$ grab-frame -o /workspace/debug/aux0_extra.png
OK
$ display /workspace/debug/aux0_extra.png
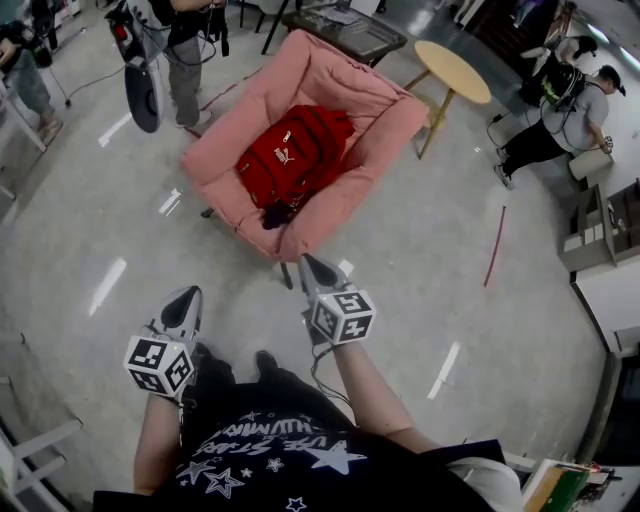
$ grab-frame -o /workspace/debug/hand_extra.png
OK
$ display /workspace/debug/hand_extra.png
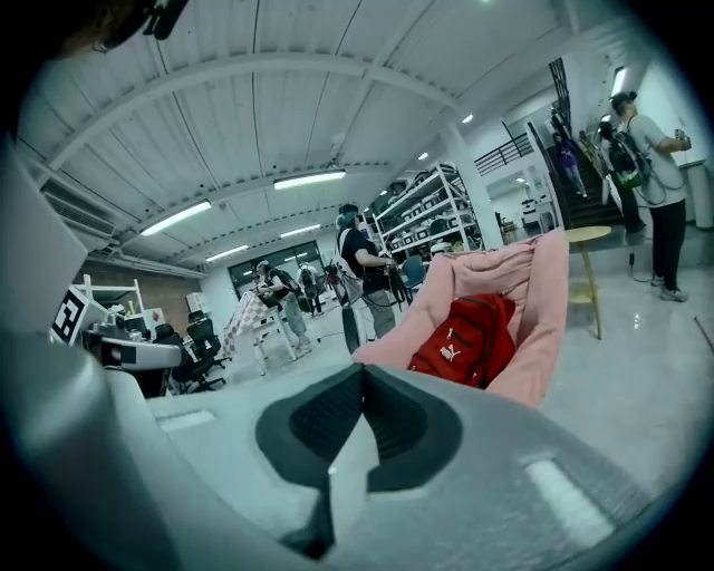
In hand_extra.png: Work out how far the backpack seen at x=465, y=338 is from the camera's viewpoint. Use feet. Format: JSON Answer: {"value_ft": 1.7}
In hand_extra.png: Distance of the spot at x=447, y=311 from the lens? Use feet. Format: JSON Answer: {"value_ft": 2.5}
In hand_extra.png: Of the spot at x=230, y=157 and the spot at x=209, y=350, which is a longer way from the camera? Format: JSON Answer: {"value": "spot at x=209, y=350"}
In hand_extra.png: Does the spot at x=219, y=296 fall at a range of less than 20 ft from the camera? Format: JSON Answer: {"value": true}
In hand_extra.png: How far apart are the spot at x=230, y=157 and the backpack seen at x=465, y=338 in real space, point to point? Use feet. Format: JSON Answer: {"value_ft": 9.8}
